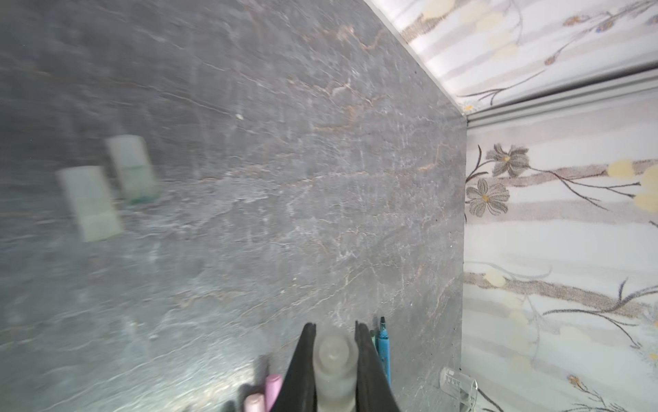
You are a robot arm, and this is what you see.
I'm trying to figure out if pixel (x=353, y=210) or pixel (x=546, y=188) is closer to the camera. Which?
pixel (x=353, y=210)
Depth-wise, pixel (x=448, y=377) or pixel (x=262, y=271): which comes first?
pixel (x=262, y=271)
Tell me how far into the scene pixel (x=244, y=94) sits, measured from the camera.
about 0.186 m
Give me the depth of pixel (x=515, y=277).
about 0.588 m
